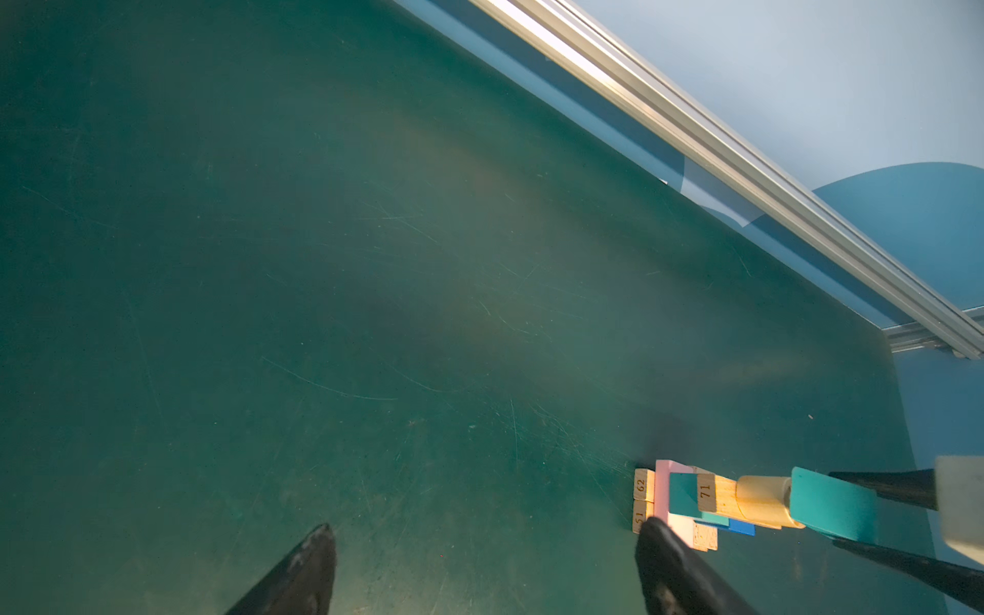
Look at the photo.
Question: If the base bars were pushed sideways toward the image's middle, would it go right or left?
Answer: left

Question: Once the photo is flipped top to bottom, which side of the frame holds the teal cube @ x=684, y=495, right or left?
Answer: right

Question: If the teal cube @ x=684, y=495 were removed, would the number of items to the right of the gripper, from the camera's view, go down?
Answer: yes

